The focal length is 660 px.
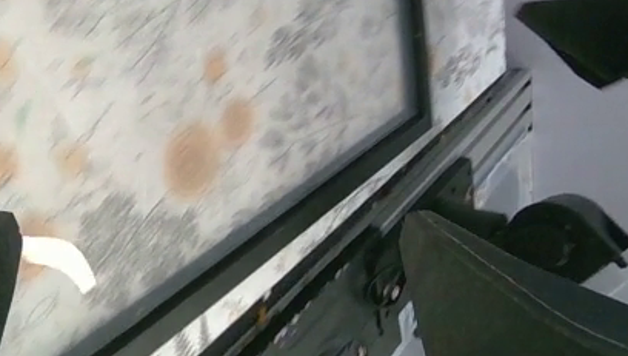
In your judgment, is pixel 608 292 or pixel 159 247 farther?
pixel 608 292

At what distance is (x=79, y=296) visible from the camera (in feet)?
0.98

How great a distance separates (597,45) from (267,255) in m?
0.27

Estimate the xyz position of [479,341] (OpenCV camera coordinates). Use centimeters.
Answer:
(2.6, 2.6, 11.4)

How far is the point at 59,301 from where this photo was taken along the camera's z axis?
28.8cm

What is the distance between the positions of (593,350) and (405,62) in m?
0.48

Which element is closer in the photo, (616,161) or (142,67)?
(142,67)

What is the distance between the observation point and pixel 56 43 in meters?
0.27

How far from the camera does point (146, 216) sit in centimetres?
32.7

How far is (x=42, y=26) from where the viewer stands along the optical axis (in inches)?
10.27

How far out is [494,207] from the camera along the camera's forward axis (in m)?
0.77

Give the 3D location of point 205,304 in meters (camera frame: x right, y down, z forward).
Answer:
(-0.059, 0.067, 0.354)

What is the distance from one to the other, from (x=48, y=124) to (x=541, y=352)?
9.15 inches

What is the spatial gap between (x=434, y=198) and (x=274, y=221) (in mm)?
237

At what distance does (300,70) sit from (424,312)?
0.30m

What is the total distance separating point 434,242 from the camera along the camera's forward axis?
135 millimetres

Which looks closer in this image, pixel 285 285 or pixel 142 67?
pixel 142 67

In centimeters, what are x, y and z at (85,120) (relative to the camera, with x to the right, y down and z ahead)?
(-10.3, -2.6, 28.6)

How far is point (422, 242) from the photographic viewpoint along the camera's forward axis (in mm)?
142

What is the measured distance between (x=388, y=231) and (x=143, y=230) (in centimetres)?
26.9

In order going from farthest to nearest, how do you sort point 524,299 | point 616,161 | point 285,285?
1. point 616,161
2. point 285,285
3. point 524,299

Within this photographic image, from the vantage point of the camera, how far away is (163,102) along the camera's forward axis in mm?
327

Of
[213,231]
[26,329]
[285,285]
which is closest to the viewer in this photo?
[26,329]
